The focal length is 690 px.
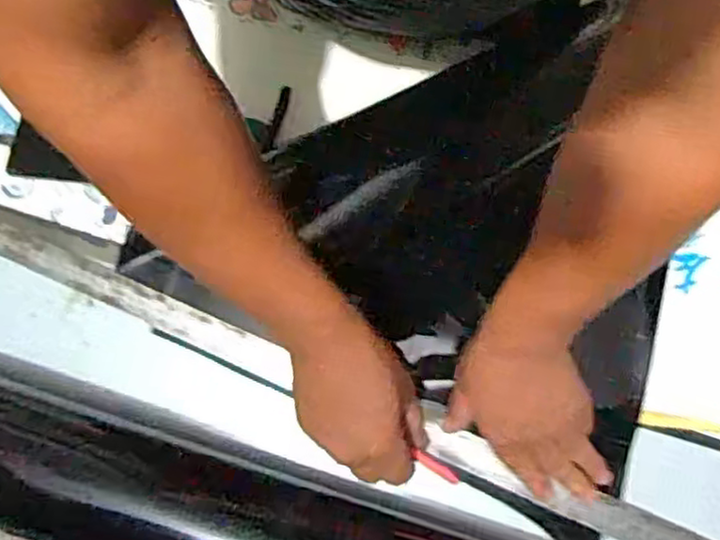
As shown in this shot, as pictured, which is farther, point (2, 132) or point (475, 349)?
point (2, 132)

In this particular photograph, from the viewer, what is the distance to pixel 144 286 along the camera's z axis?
66.0 cm

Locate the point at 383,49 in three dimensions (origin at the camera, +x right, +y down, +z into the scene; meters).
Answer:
(0.024, -0.223, 0.670)

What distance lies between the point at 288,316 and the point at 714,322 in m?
0.399

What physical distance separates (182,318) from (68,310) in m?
0.110

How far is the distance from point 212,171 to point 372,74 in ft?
1.057

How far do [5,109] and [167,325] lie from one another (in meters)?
0.282

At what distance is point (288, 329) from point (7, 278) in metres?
0.342

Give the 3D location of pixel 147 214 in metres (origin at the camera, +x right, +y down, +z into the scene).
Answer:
(-0.123, -0.033, 0.404)

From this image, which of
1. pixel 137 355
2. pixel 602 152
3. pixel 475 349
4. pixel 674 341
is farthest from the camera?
pixel 137 355

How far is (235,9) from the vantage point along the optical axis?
708mm

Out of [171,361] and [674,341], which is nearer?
[674,341]

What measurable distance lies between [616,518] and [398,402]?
0.823 ft

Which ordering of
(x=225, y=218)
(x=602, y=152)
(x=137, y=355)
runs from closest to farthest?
(x=602, y=152) → (x=225, y=218) → (x=137, y=355)

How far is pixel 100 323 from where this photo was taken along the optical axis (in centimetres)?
67.1

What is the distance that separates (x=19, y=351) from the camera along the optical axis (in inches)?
25.72

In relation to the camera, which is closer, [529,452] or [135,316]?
[529,452]

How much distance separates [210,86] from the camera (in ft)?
1.277

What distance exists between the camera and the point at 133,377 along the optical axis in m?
0.684

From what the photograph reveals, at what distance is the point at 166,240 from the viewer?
0.419 meters

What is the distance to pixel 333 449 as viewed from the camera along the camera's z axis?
53.3 cm

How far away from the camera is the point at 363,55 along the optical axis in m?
0.674

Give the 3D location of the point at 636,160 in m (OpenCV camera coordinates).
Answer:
(0.139, -0.055, 0.333)
